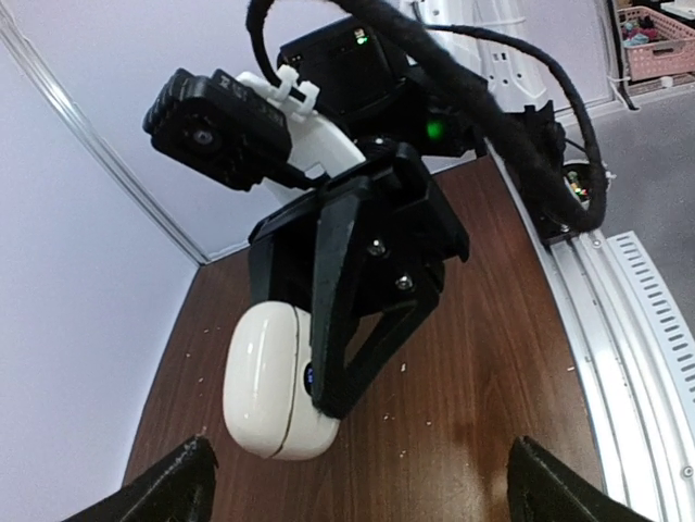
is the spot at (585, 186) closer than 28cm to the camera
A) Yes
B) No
B)
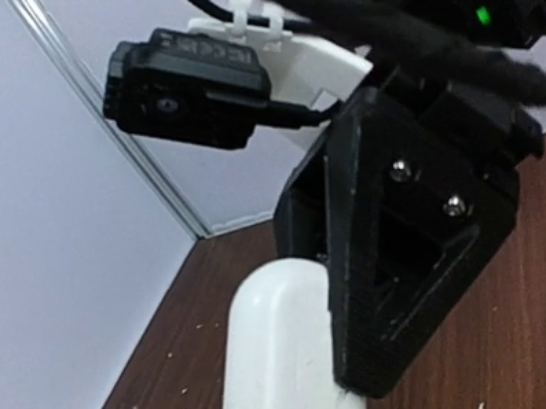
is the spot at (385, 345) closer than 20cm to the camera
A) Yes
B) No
A)
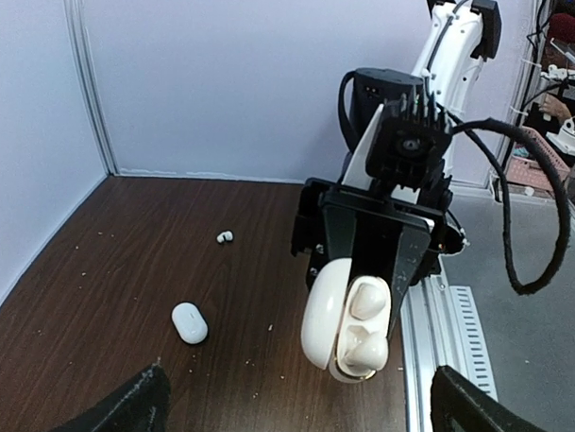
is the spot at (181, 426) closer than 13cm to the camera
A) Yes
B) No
B)
